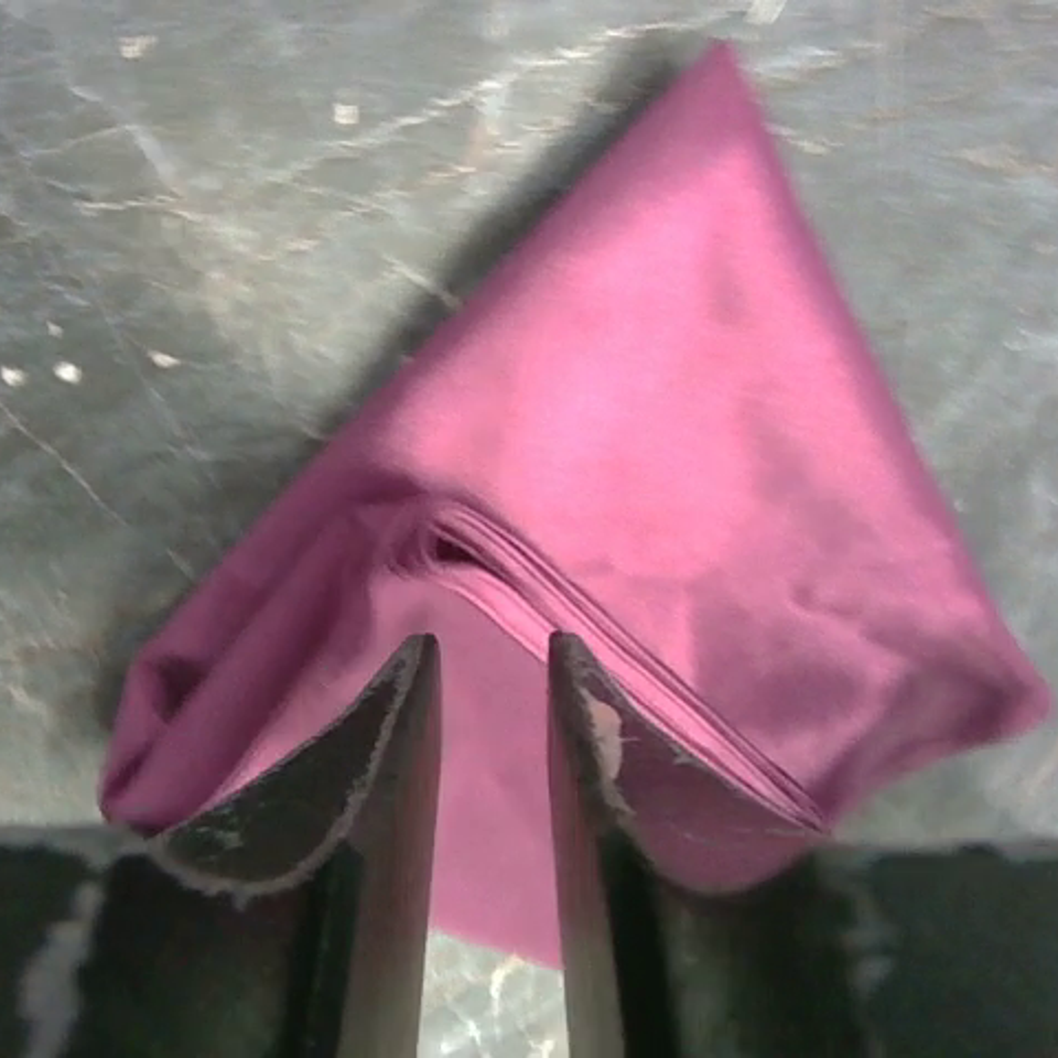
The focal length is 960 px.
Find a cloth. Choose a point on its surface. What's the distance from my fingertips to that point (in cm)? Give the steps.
Where the fingertips would meet: at (489, 651), depth: about 14.9 cm
Cloth: at (627, 472), depth: about 19.7 cm
Forward = object depth - fingertip depth = 19.7 - 14.9 = 4.8 cm
Right of the fingertips: about 2.8 cm
Down from the fingertips: about -3.1 cm
Distance = sqrt(forward^2 + right^2 + down^2) = sqrt(4.8^2 + 2.8^2 + (-3.1)^2) = 6.4 cm
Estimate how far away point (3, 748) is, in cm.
15.7
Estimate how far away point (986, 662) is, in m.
0.291
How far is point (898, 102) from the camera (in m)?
0.198
